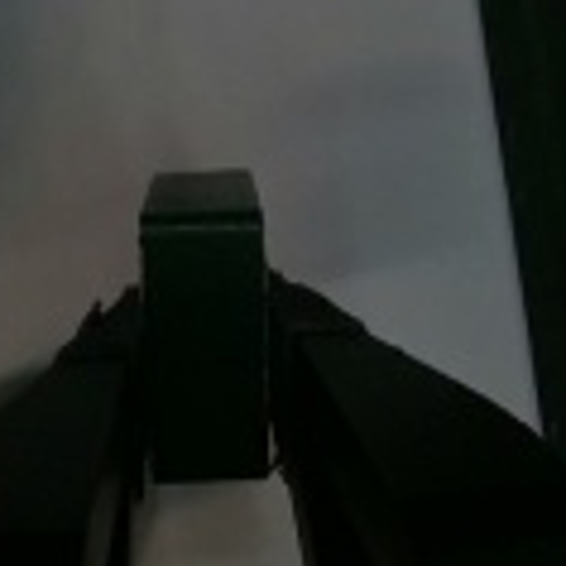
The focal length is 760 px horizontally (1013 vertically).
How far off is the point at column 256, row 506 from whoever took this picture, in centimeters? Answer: 22.3
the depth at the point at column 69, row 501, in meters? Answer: 0.077
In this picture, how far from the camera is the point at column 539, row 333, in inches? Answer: 8.7
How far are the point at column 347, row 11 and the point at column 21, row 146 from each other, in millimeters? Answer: 99
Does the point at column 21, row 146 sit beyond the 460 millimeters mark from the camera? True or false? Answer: false
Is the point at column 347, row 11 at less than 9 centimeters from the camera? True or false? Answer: false
